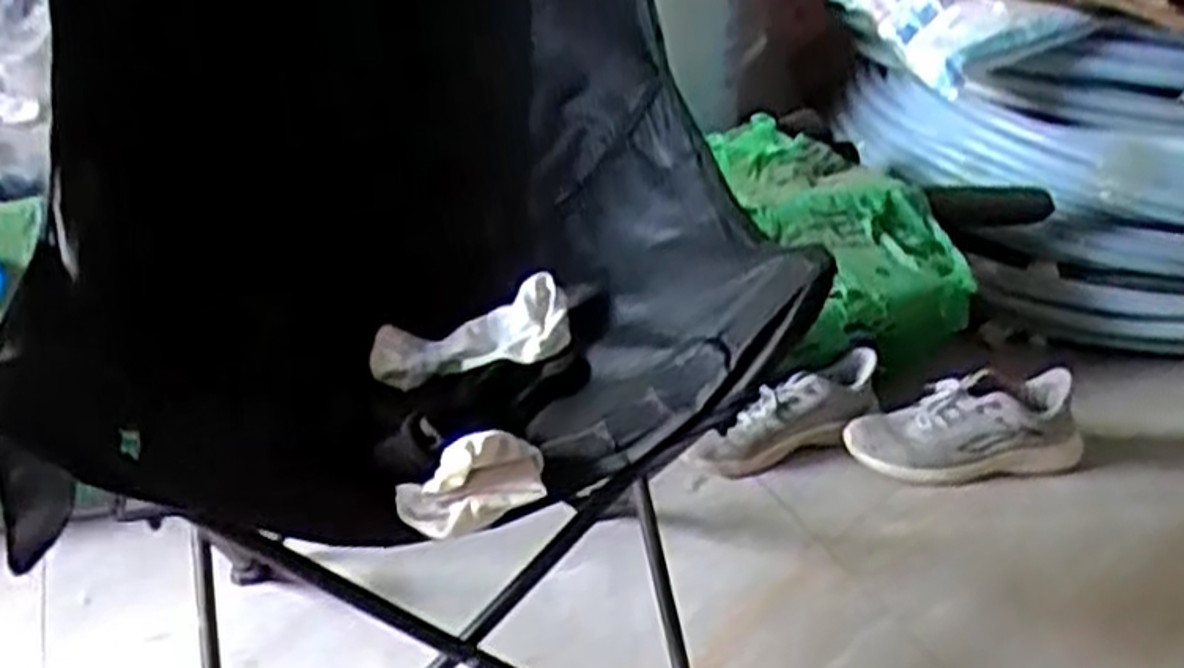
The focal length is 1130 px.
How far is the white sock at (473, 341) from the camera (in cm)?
96.1
